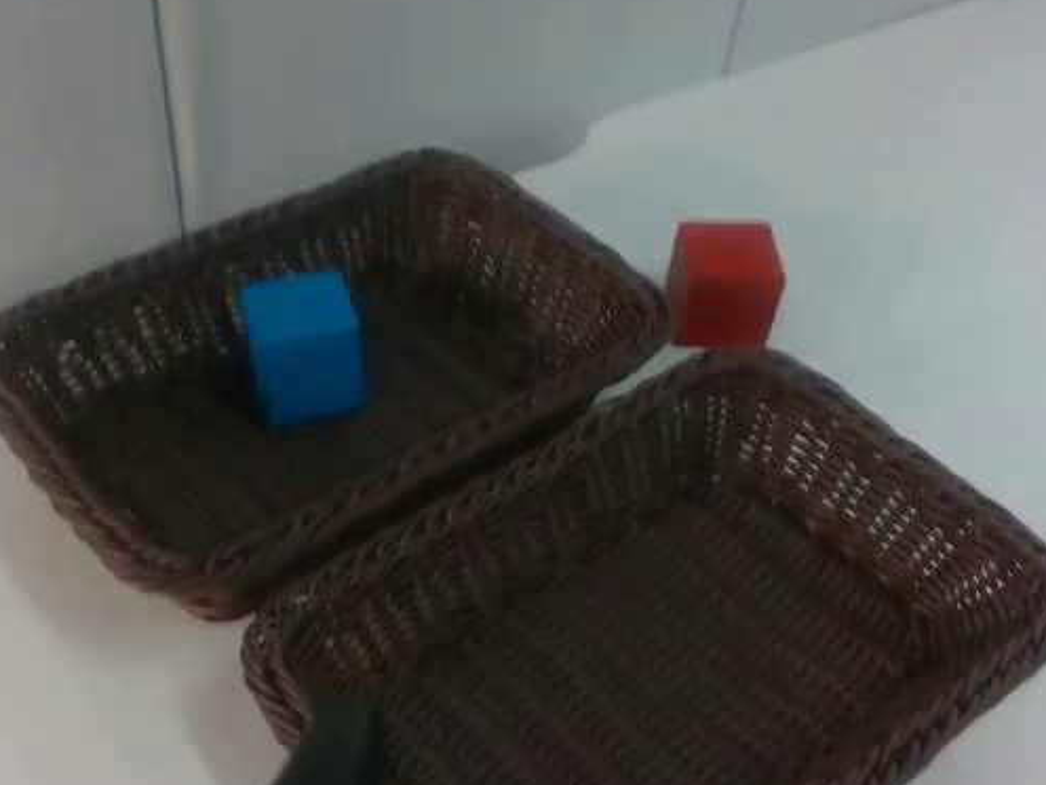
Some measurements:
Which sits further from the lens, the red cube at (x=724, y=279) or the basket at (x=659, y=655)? The red cube
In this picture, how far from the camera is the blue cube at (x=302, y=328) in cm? 58.3 cm
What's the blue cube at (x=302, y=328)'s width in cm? 4.9 cm
